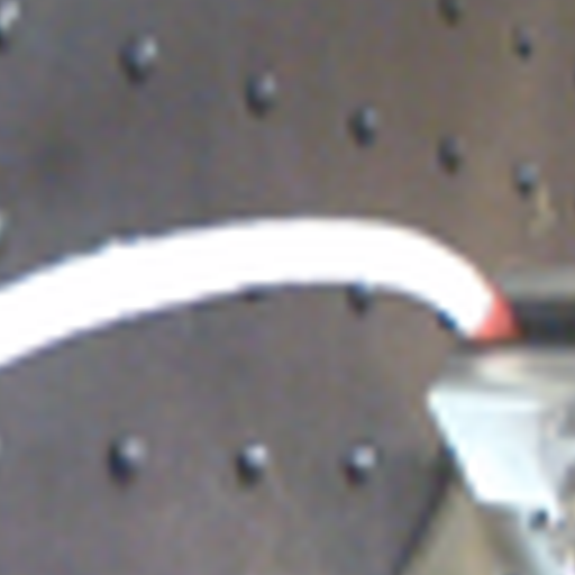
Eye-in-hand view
Query: Can you tell how far the spot at (68, 543) is from the camera, in cm? A rough figure will do.
Result: 14 cm
Query: Depth comparison between the spot at (442, 470) and the spot at (50, 159): which is farther?
Result: the spot at (442, 470)
Query: Calculate the distance from the spot at (278, 543) to the spot at (570, 104). [cm] A rough figure will do.
Result: 11 cm
Query: Would you say the spot at (278, 543) or the spot at (506, 250) is farther from the camera?
Result: the spot at (506, 250)
Query: Report the depth value at the spot at (570, 104). [cm] A rough figure will do.
Result: 23 cm
Query: The spot at (22, 22) — depth, in cm? A rough figure will do.
Result: 14 cm
